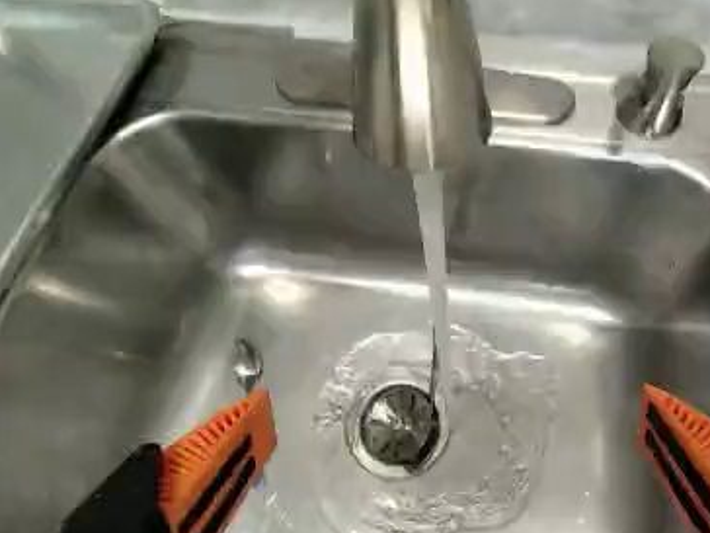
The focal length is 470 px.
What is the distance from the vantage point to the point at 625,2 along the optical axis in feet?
1.20

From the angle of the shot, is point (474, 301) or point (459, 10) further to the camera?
point (474, 301)

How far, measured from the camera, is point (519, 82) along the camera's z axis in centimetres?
39.1

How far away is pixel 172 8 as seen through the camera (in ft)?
1.69

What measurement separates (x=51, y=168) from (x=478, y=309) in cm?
41.0

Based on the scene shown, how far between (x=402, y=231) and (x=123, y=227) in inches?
9.95

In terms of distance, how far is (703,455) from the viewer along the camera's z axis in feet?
0.38

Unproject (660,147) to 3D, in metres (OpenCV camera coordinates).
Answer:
(0.247, -0.098, 0.344)

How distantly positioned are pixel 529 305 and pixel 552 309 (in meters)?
0.03

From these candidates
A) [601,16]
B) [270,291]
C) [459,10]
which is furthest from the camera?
[270,291]

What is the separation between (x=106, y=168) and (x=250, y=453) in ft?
1.15

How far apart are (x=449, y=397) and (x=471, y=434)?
4.6cm

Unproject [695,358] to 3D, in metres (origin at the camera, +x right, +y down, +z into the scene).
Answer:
(0.277, 0.075, 0.332)

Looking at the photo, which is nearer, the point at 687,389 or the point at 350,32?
the point at 687,389

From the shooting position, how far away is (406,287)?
544 mm

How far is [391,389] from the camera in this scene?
52.1 cm

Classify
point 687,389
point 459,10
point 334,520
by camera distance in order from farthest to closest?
1. point 334,520
2. point 687,389
3. point 459,10

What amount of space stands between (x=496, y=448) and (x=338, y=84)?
0.39 meters

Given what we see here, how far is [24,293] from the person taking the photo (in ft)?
1.31

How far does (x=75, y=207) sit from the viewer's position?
42.5 cm

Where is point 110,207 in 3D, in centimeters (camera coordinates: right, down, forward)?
(-20.3, -4.8, 45.3)

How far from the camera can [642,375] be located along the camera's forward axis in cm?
41.4

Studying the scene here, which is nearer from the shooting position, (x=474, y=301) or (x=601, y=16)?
(x=601, y=16)
